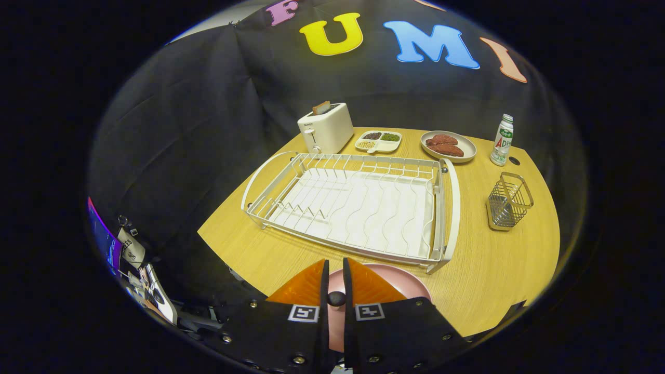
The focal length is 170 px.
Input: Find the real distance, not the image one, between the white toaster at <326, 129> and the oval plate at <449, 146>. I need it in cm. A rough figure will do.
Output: ~41 cm
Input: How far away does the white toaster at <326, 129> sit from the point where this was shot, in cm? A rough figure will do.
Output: ~49 cm
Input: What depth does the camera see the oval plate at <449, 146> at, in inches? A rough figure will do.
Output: ~18 in
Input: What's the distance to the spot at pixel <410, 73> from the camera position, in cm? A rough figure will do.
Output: ~46 cm
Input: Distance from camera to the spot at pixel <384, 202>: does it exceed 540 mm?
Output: no
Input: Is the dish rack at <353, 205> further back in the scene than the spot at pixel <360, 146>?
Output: no
